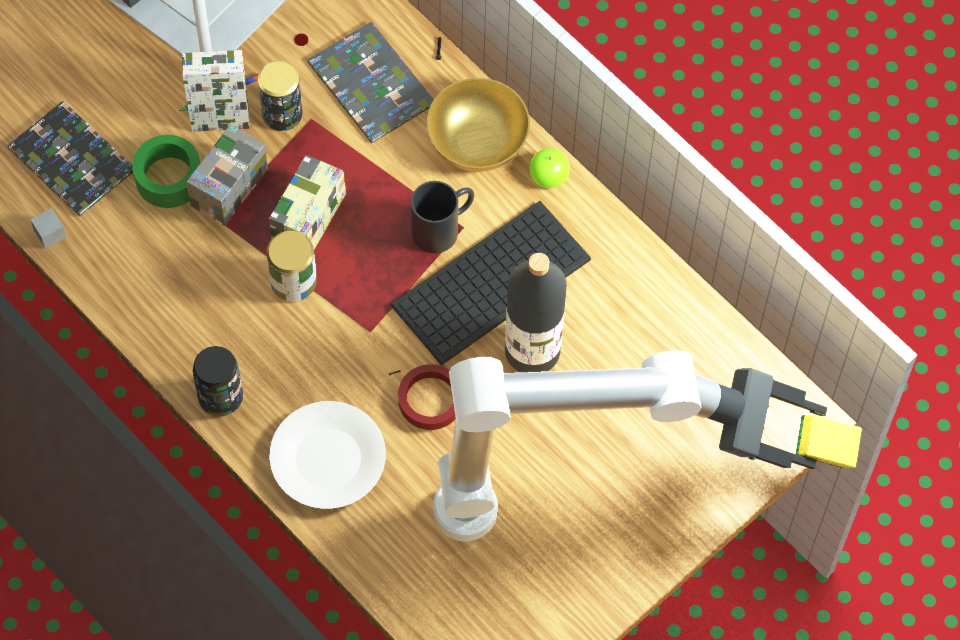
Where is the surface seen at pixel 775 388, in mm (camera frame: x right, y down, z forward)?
(438, 102, 4029)

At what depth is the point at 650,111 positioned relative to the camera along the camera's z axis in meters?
4.310

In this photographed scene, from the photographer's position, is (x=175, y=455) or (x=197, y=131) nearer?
(x=197, y=131)

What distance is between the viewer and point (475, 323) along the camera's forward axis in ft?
14.015

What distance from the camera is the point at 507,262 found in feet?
14.156

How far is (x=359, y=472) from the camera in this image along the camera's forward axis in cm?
417.3

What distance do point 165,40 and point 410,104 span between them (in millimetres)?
424

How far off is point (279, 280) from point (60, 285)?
360 mm

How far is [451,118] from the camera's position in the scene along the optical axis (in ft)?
14.533

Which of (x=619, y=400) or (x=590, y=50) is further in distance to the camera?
(x=590, y=50)

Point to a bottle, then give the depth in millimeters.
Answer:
[535, 315], 4054 millimeters

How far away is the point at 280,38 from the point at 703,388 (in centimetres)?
103.7

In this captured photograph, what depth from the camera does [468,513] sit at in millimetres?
4047

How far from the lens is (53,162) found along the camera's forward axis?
438.9 cm

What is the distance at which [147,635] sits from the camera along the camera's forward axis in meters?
4.574

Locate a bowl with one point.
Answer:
[478, 124]

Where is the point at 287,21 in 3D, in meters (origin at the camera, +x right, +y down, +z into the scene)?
(-0.320, -0.496, 4.520)

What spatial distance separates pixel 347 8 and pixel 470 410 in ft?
3.497

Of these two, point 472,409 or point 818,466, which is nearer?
point 472,409
